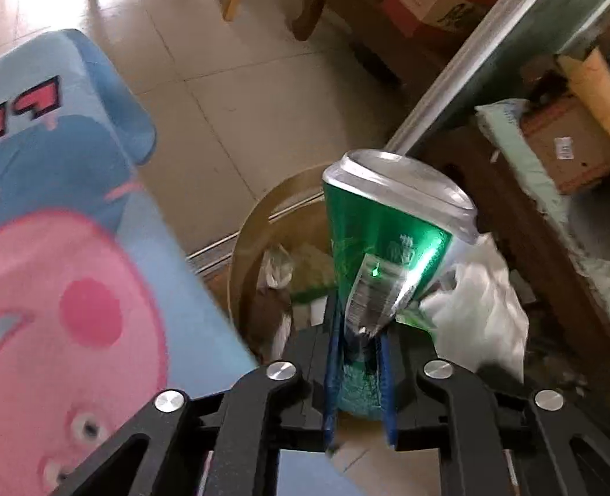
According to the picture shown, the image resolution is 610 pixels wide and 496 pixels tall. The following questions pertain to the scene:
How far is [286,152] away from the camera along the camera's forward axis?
1090 mm

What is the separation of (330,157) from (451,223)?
1.075 m

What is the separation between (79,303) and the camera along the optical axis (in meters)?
0.145

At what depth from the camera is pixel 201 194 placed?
37.74 inches

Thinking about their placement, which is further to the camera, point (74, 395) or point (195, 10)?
point (195, 10)

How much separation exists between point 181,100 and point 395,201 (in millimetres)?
1155

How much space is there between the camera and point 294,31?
4.319 feet

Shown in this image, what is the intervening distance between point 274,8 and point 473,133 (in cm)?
113.7

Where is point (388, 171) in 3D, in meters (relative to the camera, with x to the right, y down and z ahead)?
(0.024, -0.022, 0.102)

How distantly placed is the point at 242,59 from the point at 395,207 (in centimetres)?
133.1

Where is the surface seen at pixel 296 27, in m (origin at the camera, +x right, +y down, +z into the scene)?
(-0.062, -0.908, 1.297)

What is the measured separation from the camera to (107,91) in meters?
0.201

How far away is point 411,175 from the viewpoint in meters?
0.102

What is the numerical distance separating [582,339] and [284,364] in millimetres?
1048

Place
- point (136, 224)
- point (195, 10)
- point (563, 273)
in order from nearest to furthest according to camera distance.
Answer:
point (136, 224) → point (563, 273) → point (195, 10)

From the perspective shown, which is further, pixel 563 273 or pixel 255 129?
pixel 255 129

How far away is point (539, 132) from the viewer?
0.728m

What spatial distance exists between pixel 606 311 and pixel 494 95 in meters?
0.671

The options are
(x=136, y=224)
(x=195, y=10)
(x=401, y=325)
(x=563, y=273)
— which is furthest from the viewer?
(x=195, y=10)

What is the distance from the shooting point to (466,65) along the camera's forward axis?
64.4 centimetres

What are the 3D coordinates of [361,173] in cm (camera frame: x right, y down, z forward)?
(1.6, -2.1, 10.0)

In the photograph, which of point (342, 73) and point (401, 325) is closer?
point (401, 325)

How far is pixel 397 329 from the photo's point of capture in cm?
9.9
